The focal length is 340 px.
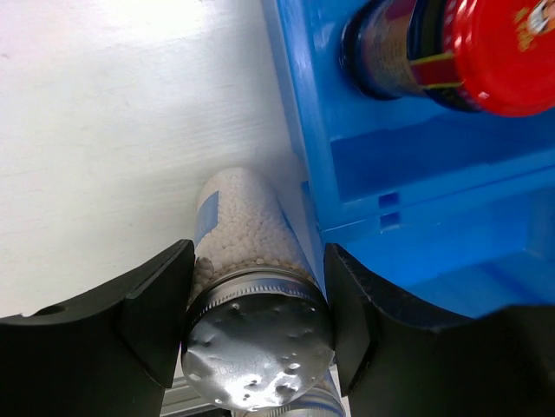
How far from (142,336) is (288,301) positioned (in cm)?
4.6

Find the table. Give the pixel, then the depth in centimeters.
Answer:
(105, 104), 23.3 centimeters

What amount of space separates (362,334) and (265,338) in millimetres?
44

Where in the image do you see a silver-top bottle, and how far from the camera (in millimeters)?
[256,343], 115 millimeters

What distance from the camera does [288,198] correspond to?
279 mm

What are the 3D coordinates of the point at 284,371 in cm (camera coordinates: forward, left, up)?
(11.8, -0.5, -5.6)

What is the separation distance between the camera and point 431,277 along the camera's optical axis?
326mm

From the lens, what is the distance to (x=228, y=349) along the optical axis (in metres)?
0.114

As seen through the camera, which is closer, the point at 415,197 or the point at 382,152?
the point at 415,197

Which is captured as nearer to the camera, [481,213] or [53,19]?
[53,19]

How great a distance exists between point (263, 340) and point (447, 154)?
0.496 feet

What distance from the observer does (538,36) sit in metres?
0.120

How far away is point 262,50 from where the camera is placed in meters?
0.236

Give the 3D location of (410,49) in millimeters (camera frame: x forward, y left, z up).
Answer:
(148, -61, 71)

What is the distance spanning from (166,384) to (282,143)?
0.625 ft

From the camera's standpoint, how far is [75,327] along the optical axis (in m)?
0.061

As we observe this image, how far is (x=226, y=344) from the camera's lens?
0.374 feet

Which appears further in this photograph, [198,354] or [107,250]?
[107,250]

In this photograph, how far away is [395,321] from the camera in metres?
0.063
